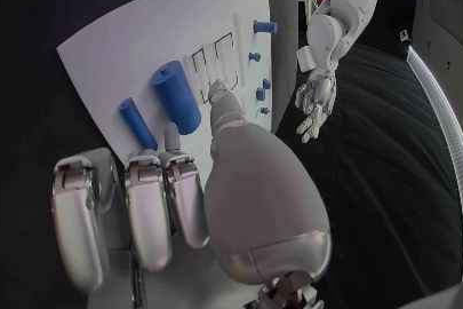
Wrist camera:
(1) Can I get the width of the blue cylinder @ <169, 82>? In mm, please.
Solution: Around 29 millimeters across.
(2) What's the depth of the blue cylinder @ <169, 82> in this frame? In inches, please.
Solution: The depth is 5.1 inches.
